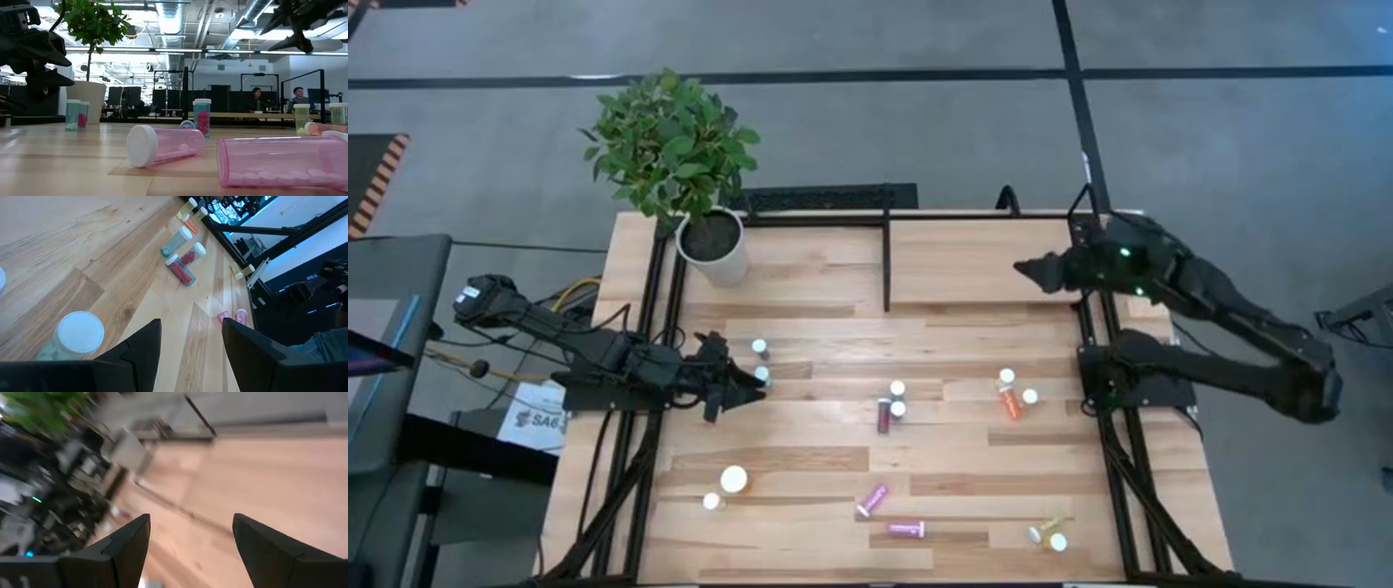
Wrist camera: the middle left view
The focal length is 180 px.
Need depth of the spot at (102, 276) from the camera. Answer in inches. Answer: 8.4 inches
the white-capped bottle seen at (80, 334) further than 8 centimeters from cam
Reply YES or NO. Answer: YES
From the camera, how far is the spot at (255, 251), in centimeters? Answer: 72.6 centimeters
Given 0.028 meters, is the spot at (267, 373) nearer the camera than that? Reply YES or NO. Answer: NO
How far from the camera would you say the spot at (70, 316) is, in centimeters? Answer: 10.3 centimeters
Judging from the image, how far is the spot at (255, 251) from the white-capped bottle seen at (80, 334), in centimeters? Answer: 76.3 centimeters
